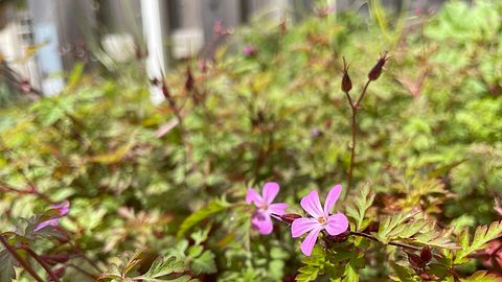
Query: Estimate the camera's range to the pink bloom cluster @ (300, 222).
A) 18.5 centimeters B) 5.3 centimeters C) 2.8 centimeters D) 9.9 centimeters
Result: A) 18.5 centimeters
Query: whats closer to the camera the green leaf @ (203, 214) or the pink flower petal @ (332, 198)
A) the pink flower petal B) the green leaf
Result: A) the pink flower petal
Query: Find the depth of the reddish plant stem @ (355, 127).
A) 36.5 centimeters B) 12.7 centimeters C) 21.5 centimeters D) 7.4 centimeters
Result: C) 21.5 centimeters
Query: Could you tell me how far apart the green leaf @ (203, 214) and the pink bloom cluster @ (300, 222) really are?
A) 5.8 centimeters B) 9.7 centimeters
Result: A) 5.8 centimeters
